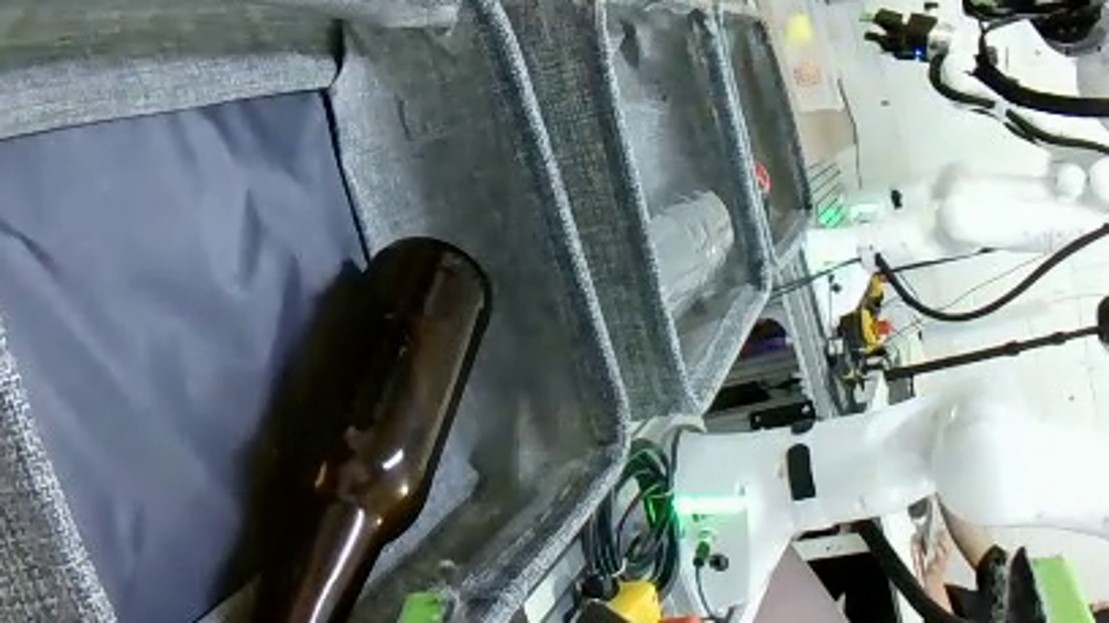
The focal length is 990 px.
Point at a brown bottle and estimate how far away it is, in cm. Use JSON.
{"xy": [338, 507], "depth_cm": 32.2}
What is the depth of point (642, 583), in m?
0.873
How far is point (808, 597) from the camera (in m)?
1.267
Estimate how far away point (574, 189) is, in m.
0.460
